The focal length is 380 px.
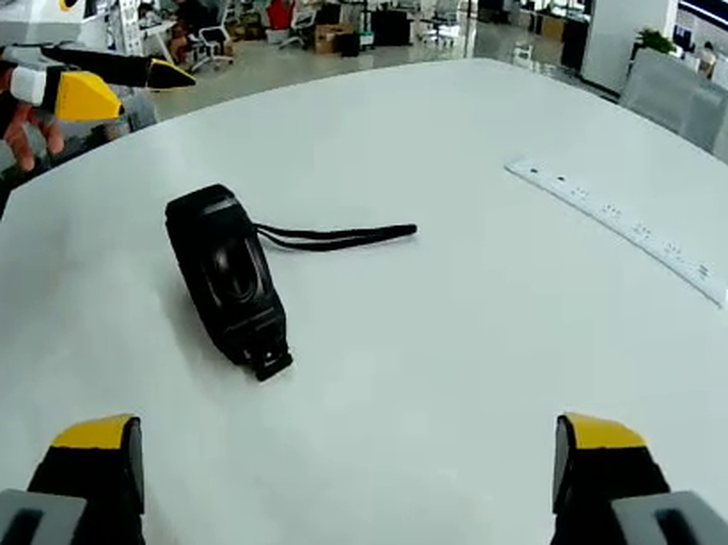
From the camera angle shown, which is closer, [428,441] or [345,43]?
[428,441]

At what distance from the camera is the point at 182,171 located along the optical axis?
1.276 feet

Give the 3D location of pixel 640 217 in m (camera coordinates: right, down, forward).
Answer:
(0.313, -0.055, 0.337)

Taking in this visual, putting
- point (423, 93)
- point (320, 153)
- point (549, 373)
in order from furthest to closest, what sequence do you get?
point (423, 93), point (320, 153), point (549, 373)

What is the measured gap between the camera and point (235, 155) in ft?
1.361

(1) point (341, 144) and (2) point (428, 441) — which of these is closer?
(2) point (428, 441)

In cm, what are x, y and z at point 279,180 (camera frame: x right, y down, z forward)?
(-8.6, -9.4, 36.9)

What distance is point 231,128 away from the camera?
48.0cm

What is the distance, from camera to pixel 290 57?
3.693 metres

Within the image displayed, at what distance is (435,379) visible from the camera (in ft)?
0.688

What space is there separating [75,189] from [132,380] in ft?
1.099

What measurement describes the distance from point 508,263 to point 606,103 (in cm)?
71.8

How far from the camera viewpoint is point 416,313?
246 millimetres

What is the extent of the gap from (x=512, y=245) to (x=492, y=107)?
37.7 centimetres

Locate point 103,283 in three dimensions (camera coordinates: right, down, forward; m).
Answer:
(-0.214, 0.013, 0.256)

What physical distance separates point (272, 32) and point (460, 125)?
472.6 cm

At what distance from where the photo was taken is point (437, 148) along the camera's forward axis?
1.411 feet

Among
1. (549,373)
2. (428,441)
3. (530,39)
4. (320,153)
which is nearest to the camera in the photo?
(428,441)

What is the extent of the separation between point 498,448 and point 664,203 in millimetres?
412

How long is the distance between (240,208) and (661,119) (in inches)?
56.36

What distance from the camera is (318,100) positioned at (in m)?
0.567

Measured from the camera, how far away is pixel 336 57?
3.626 metres

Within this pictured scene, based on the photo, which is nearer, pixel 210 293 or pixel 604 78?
pixel 210 293
